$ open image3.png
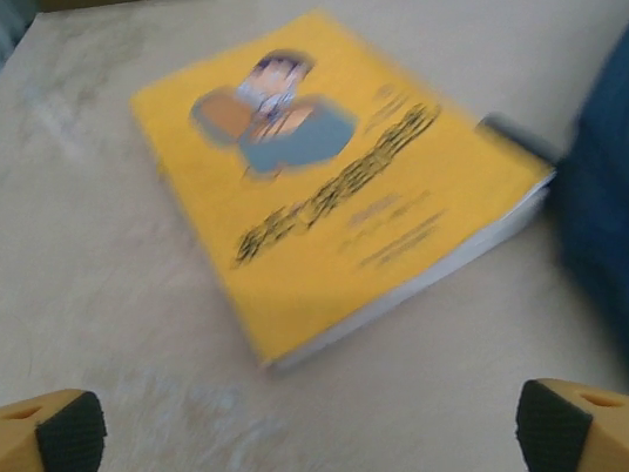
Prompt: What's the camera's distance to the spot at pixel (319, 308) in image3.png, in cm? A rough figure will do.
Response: Roughly 19 centimeters

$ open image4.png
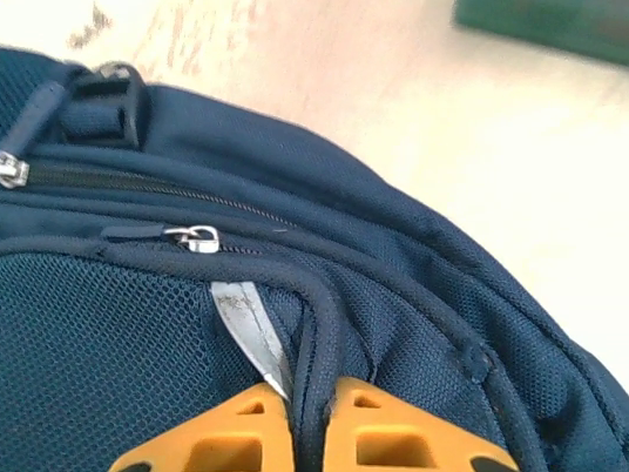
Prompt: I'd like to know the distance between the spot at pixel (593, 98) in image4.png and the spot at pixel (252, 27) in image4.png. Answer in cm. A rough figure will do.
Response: Roughly 16 centimeters

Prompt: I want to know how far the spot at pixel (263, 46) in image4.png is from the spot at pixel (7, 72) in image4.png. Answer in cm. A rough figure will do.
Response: Roughly 12 centimeters

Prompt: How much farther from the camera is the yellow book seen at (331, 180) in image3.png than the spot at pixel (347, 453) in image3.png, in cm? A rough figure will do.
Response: Roughly 6 centimeters

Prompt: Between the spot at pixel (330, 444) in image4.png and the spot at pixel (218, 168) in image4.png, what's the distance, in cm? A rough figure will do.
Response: Roughly 10 centimeters

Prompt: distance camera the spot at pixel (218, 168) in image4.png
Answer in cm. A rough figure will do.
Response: Roughly 15 centimeters

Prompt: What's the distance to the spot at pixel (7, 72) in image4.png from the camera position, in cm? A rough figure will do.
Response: Roughly 16 centimeters

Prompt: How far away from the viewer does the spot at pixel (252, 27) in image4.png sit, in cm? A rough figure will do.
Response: Roughly 24 centimeters

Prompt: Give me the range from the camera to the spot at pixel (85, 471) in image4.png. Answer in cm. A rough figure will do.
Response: Roughly 10 centimeters

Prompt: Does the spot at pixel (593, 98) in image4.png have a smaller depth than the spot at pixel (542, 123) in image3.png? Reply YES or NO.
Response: YES

